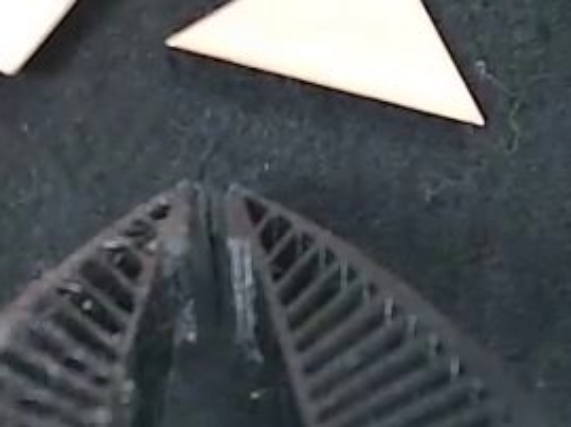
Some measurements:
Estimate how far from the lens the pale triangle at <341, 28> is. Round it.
14cm.
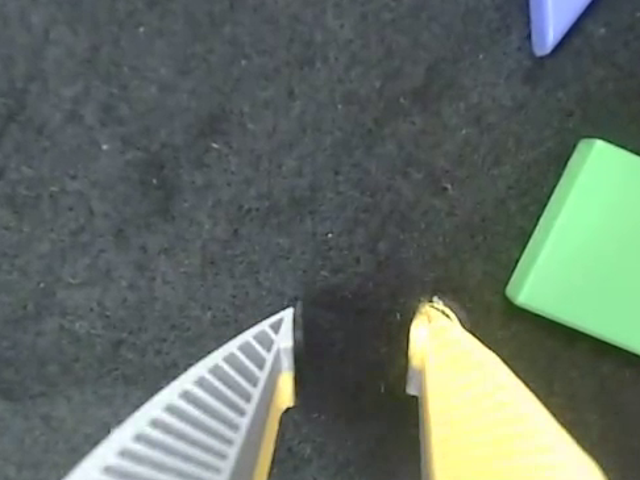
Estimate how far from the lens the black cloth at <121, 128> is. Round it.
14cm.
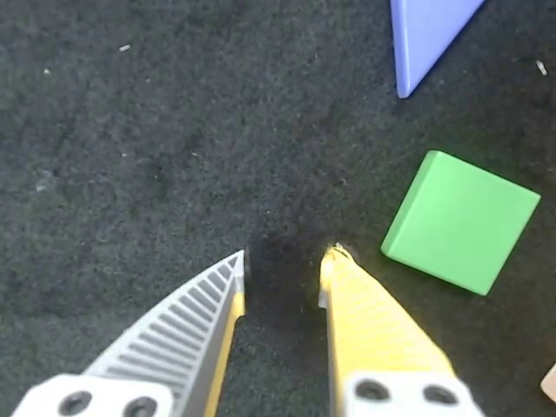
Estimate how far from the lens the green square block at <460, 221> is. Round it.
13cm.
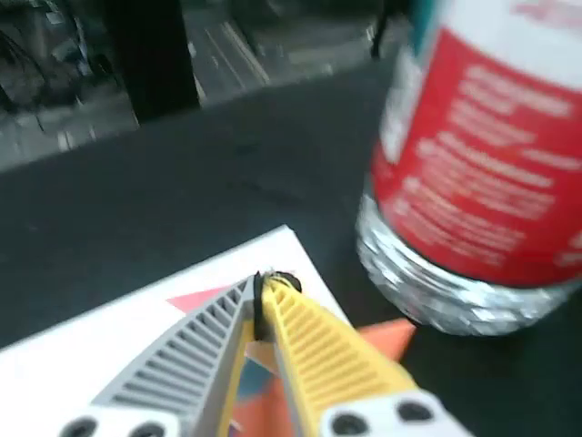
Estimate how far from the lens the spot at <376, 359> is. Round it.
9cm.
